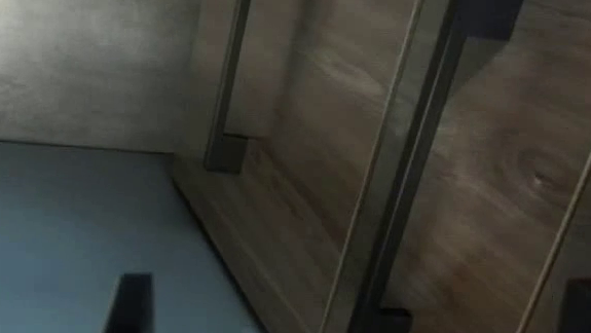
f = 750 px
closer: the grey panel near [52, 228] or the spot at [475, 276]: spot at [475, 276]
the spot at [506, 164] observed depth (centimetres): 36
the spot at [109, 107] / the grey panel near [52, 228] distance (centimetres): 24
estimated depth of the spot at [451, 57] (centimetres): 36
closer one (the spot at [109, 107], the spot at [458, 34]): spot at [458, 34]
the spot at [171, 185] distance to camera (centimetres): 84
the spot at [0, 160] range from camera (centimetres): 80
